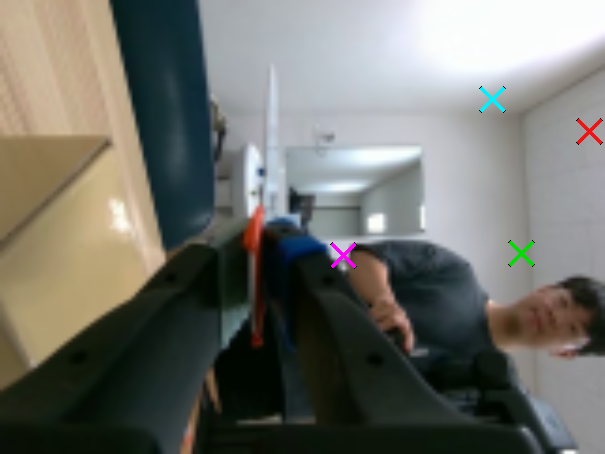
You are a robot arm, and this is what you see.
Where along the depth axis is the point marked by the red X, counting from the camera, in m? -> Roughly 2.18 metres
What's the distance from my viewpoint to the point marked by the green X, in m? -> Roughly 2.71 metres
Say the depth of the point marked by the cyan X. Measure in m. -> Roughly 2.51 metres
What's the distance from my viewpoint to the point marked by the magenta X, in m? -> Roughly 2.81 metres
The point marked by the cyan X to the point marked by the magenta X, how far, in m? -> Roughly 1.39 metres
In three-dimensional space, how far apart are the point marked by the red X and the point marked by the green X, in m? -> Roughly 0.88 metres
